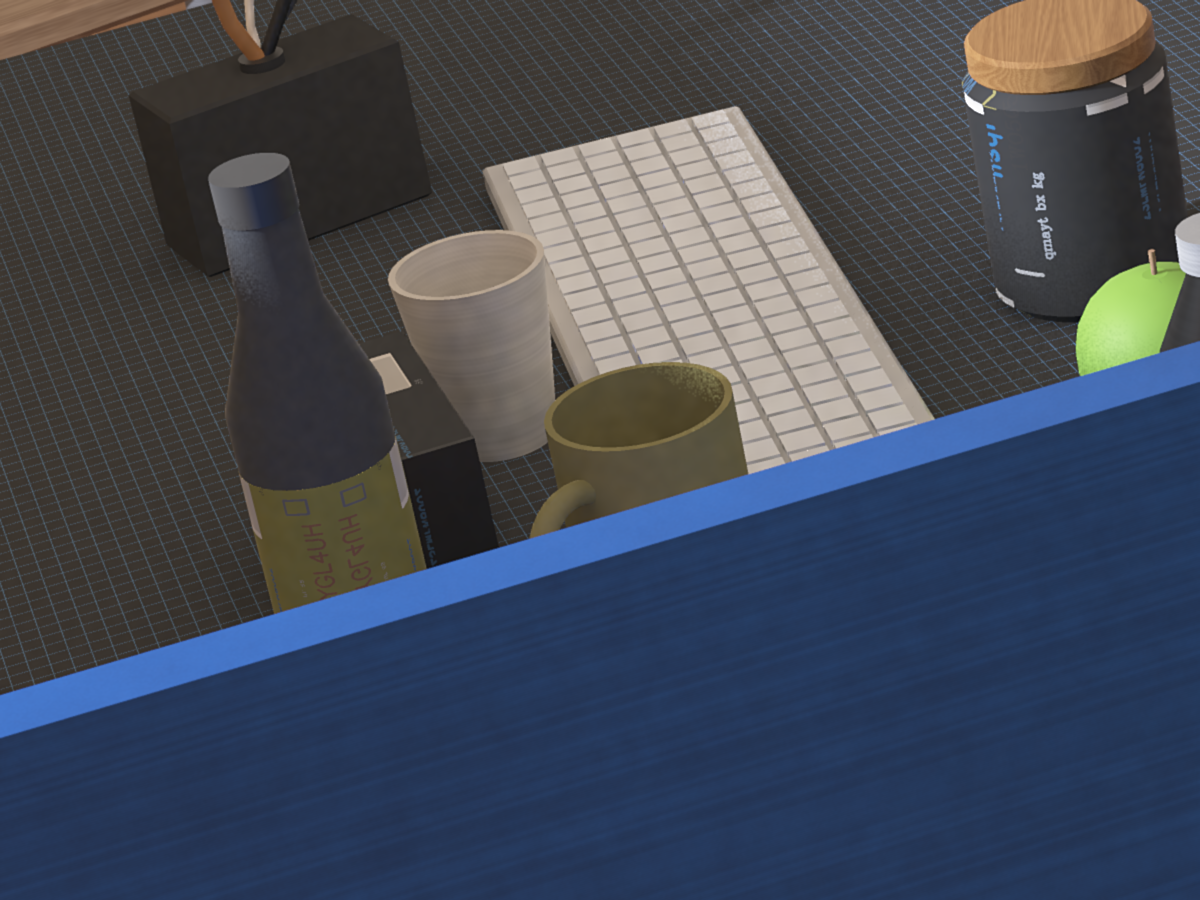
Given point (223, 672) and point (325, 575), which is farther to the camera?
point (325, 575)

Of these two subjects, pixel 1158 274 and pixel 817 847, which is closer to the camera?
pixel 817 847

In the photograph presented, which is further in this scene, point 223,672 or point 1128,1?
point 1128,1

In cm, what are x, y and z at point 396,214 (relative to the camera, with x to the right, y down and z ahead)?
(-9.9, -11.5, 210.3)

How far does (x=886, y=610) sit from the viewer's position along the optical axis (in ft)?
3.33

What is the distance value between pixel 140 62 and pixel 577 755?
4.617 ft

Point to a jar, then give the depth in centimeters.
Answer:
(1071, 149), 181.0 centimeters

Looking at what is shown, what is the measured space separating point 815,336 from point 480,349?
15.2 centimetres

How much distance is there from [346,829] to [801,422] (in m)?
0.80

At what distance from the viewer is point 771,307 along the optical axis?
1885mm

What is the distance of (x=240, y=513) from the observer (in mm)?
1840

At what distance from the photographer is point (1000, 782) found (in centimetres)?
104.1

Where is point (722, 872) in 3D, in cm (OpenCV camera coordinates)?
(2.9, 10.1, 103.0)

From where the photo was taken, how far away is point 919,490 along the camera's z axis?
1.00 metres

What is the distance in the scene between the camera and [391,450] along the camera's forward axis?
5.251 feet

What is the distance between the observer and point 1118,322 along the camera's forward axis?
1.72 meters

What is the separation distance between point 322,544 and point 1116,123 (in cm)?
42.2

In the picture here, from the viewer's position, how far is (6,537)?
186.2cm

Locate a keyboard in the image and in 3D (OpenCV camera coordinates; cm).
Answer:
(706, 281), at (4.8, -7.5, 192.2)
